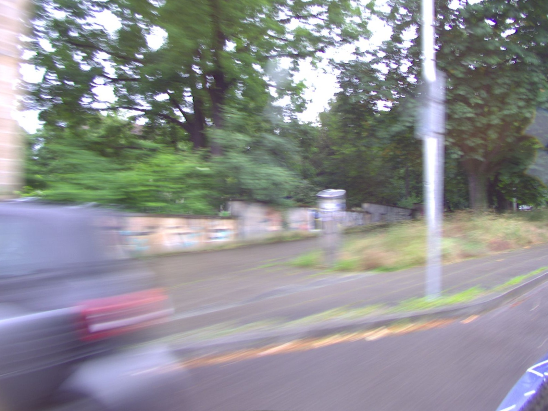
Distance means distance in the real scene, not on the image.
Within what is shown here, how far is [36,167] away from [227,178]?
6.62 m

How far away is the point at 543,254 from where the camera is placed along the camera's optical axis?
9.02 m

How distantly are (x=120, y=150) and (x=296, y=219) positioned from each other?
51.8ft

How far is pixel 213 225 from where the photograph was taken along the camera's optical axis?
1088 cm

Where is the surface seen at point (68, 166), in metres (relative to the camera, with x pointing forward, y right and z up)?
(9.72, -5.99, 1.09)

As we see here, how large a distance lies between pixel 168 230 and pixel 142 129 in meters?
17.4

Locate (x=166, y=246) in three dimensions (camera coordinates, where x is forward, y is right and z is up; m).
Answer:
(9.43, -3.01, -1.09)

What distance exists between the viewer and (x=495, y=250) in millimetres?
9427

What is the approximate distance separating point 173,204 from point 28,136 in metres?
49.9

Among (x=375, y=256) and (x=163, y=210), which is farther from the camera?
(x=163, y=210)

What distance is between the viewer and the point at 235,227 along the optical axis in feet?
38.5

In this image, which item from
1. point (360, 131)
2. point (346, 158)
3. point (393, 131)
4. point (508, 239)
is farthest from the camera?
point (346, 158)

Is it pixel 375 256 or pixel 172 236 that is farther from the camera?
pixel 172 236

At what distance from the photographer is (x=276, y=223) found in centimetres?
1365

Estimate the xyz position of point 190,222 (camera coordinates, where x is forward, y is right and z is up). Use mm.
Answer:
(10149, -2519, -479)

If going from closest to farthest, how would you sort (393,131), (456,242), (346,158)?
(456,242)
(393,131)
(346,158)

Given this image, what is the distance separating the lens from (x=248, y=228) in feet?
40.3

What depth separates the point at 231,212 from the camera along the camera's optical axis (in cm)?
1199

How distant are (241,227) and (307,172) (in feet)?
63.9

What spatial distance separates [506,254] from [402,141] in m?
20.1

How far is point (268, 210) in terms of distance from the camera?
13277 millimetres

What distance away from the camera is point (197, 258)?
8.85 meters
